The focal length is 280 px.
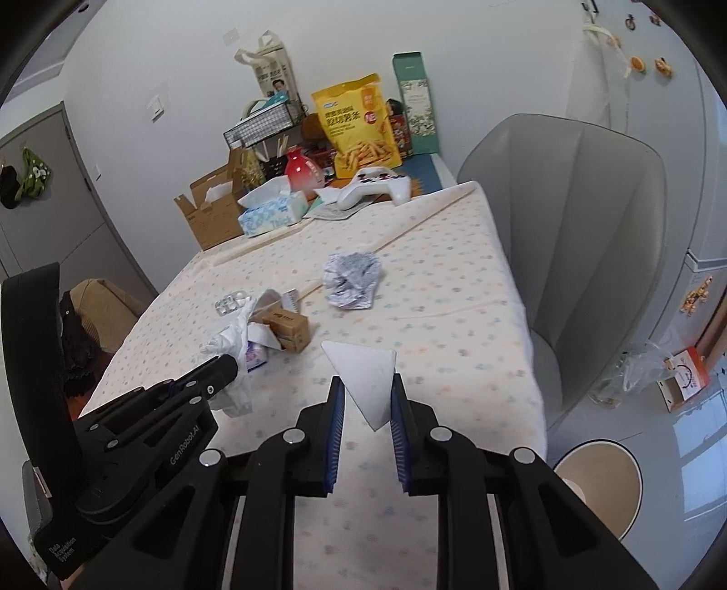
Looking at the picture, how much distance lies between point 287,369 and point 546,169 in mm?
569

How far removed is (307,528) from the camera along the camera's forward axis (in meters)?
0.157

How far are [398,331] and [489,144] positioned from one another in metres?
0.491

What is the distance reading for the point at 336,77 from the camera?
0.685 metres

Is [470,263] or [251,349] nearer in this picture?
[251,349]

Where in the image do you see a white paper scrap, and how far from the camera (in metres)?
(366, 377), 0.126 metres

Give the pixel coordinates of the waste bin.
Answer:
(600,481)

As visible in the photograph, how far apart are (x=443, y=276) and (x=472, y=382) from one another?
147 mm

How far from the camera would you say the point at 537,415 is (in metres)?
0.181

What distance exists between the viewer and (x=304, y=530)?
15.6 cm

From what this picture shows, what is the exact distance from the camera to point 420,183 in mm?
579

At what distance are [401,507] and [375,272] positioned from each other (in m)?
0.247

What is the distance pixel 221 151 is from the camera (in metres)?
0.900

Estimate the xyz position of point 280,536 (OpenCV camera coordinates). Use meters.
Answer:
(-0.017, 0.046, 0.042)

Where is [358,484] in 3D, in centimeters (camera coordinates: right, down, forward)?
(-0.4, 12.7, 17.8)

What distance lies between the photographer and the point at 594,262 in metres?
0.355

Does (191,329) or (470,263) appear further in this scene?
(191,329)

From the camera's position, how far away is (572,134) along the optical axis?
337mm

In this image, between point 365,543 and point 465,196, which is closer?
point 365,543
